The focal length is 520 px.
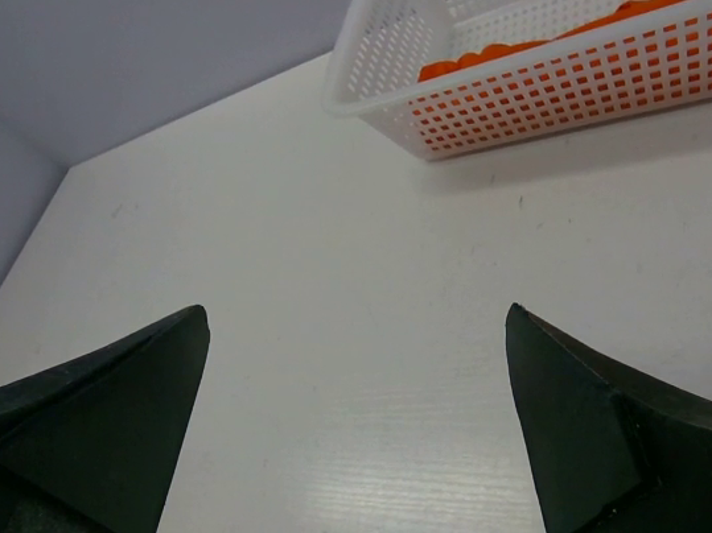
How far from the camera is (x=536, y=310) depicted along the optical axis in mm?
328

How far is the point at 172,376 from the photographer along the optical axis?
0.416ft

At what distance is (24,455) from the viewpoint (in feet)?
0.247

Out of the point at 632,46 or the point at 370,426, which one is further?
the point at 370,426

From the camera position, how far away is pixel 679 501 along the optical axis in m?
0.064

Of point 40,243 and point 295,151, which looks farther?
point 40,243

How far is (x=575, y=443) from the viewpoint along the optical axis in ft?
0.319

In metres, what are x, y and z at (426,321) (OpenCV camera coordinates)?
(0.050, 0.039, 0.370)

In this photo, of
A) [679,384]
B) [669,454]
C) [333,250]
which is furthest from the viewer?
[333,250]

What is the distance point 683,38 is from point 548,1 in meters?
0.234

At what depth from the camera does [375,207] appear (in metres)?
0.457

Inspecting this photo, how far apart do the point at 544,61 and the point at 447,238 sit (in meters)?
0.144

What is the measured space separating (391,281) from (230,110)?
44.0cm

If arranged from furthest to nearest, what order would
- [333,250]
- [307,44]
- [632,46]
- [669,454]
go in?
[307,44] > [333,250] > [632,46] > [669,454]

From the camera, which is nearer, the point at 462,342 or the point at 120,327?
the point at 462,342

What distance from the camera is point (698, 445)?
0.060 metres

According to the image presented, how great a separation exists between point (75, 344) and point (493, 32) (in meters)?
0.571

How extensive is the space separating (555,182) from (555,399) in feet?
0.968

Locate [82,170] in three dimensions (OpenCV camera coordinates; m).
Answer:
(-0.481, -0.169, 0.919)

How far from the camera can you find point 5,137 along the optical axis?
3.009ft

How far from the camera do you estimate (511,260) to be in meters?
0.357

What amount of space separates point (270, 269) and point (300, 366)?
0.379 ft

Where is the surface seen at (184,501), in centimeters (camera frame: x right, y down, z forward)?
(-13.1, 18.0, 40.2)
